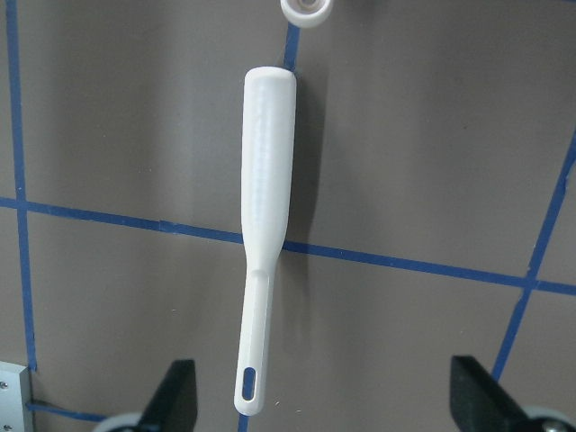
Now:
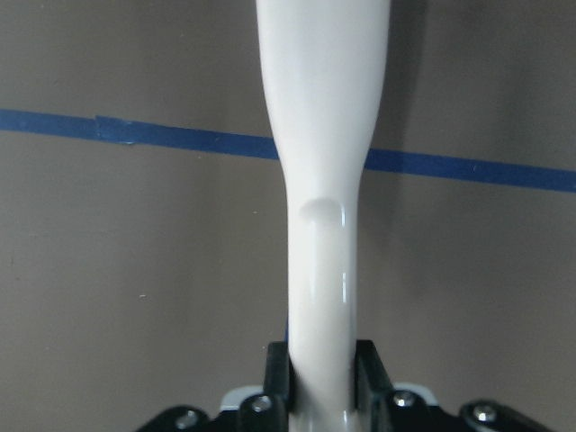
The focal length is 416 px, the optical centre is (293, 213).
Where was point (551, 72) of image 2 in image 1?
[373, 211]
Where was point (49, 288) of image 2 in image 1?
[124, 304]
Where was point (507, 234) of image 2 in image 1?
[361, 286]
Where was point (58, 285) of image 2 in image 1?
[129, 303]
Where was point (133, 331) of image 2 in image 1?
[167, 330]
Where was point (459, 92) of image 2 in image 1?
[331, 218]
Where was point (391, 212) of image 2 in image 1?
[303, 272]
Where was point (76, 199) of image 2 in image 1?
[145, 259]
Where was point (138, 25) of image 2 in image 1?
[183, 182]
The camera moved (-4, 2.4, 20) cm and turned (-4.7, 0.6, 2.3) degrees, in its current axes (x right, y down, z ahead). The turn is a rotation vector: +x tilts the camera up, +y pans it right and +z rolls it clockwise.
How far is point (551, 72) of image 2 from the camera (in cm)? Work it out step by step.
Same point in image 1: (373, 211)
Lens distortion: small
Without the rotation = (373, 211) rotated by (4.7, -0.6, -2.3) degrees = (368, 174)
Shift in x = 368 - 551 = -183 px
Pixels from centre = 368 - 293 = 75 px
Depth = (focal length · move right - pixels from centre · move ahead) / shift = (416 · (-4) - 75 · 20) / (-183) = (-1664 - 1500) / (-183) = -3164 / (-183) = 17.3 cm
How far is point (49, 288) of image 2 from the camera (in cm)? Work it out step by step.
Same point in image 1: (124, 304)
Lens distortion: small
Without the rotation = (124, 304) rotated by (4.7, -0.6, -2.3) degrees = (125, 276)
Shift in x = 125 - 49 = 76 px
Pixels from centre = 125 - 293 = -168 px
Depth = (focal length · move right - pixels from centre · move ahead) / shift = (416 · (-4) - (-168) · 20) / 76 = (-1664 - (-3360)) / 76 = 1696 / 76 = 22.3 cm
